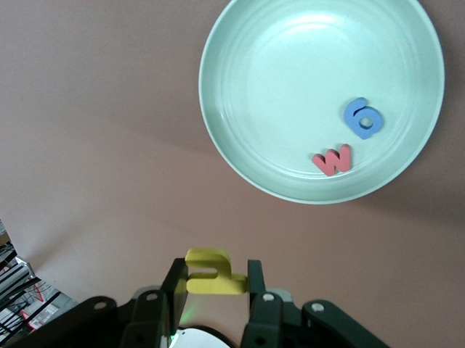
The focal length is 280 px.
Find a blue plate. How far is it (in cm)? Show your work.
Pixel: (286, 64)
Opposite edges: (200, 101), (441, 101)
Apparent size = 441 - 200 = 241 px
True size ≈ 19.7 cm
Distance from the camera = focal length · true size / apparent size = 280 · 19.7 / 241 = 22.9 cm
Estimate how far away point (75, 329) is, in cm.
9.5
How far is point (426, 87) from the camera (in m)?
0.201
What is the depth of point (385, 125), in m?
0.237
